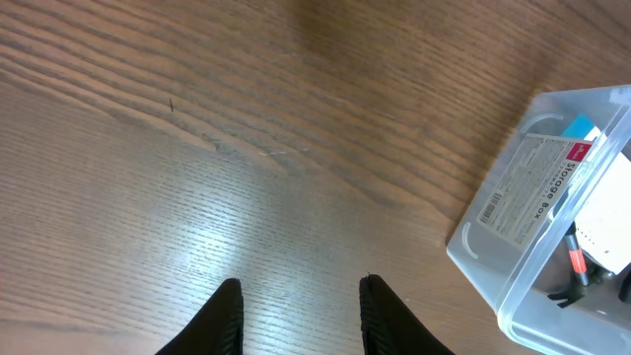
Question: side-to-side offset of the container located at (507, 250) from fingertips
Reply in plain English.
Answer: To line the gripper up with the container, it needs to move 132 mm right.

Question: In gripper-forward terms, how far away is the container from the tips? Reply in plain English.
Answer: The approach-axis offset between the TCP and the container is 106 mm.

